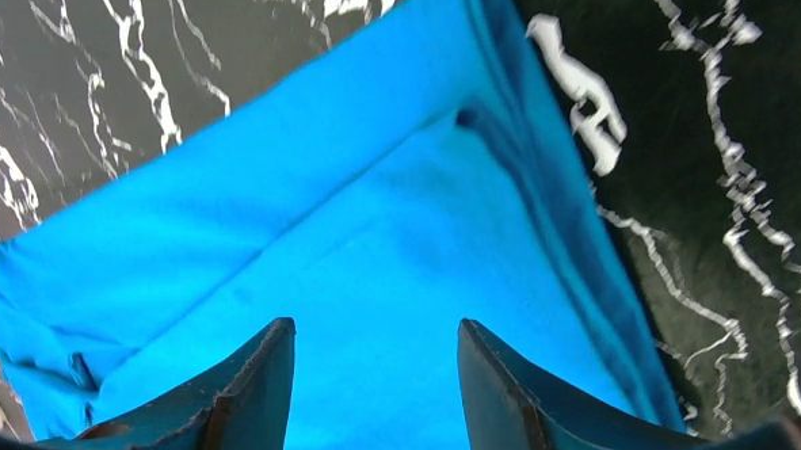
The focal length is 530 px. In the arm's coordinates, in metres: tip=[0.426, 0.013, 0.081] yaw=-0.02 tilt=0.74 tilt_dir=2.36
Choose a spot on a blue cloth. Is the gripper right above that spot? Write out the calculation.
Blue cloth: at (397, 194)
Spot straight below the gripper: (466, 261)
Offset right in the picture ≈ -0.028 m
Offset up in the picture ≈ 0.022 m
Picture right, in the arm's axes = (cos(yaw), sin(yaw)) = (cos(-0.02), sin(-0.02)) = (1.000, -0.020)
Picture up, in the arm's axes = (-sin(yaw), cos(yaw)) = (0.020, 1.000)
Move = offset right × picture right + offset up × picture up = -0.028 × (1.000, -0.020) + 0.022 × (0.020, 1.000) = (-0.028, 0.023) m
Target = tip + move = (0.426, 0.013) + (-0.028, 0.023) = (0.398, 0.036) m
Length of the move = √((-0.028)² + 0.023²) = 0.036 m
Lined up (within 0.02 m)? 0.036 ≥ 0.02, so no
